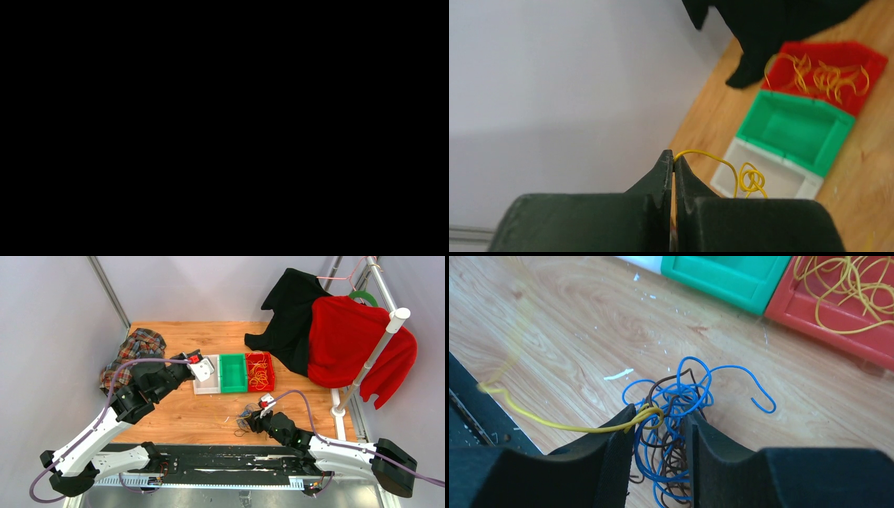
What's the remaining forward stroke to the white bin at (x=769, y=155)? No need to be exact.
0.16 metres.
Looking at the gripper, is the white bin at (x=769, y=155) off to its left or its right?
Right.
